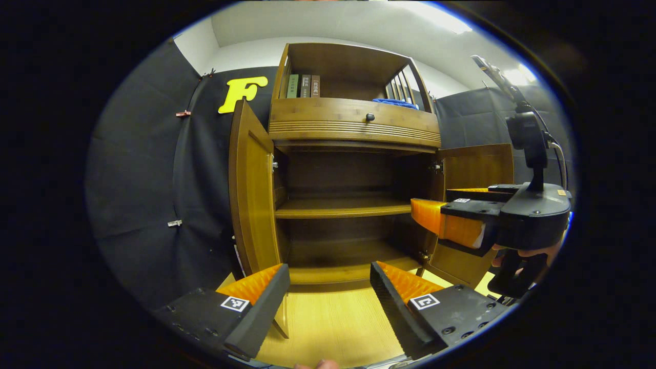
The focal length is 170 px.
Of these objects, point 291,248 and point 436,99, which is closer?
point 291,248

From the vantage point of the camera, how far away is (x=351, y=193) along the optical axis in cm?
78.1

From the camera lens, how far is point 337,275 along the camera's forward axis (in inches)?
20.98

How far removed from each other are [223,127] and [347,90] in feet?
2.390

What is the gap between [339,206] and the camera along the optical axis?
0.543m

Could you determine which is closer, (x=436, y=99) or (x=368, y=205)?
(x=368, y=205)

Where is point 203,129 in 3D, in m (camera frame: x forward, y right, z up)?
(0.693, -0.724, 0.383)

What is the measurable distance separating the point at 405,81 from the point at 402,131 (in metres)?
0.403

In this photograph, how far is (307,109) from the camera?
401 mm

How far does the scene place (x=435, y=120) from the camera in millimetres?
431

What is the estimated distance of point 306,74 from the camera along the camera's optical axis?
2.213 ft

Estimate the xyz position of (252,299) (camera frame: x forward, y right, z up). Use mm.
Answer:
(76, -50, -84)

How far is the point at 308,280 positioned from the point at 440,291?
1.825 feet

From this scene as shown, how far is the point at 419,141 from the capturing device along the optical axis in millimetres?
429

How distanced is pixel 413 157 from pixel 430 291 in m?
0.645

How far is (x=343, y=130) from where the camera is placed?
0.411m

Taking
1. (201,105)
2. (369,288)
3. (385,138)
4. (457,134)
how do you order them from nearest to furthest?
(385,138)
(369,288)
(201,105)
(457,134)

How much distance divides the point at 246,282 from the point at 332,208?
41.8 cm

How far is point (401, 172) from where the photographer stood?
2.339ft

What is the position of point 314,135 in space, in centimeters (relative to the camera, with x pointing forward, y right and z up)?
(40.5, -3.3, 15.3)

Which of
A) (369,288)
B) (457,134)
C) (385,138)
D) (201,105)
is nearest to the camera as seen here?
(385,138)

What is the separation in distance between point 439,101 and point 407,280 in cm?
151.6
